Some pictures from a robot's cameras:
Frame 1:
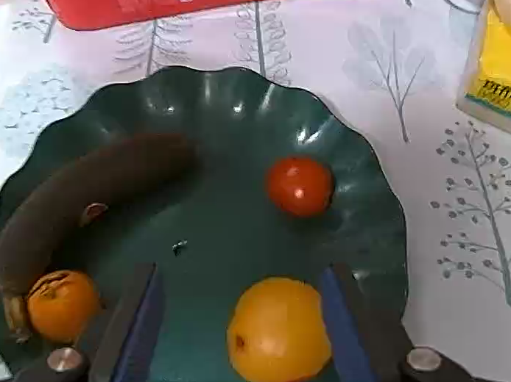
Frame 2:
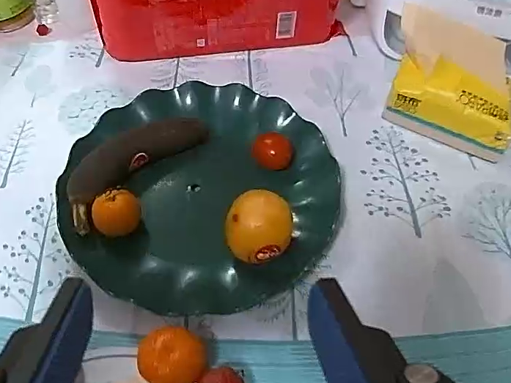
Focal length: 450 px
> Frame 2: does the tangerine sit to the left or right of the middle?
left
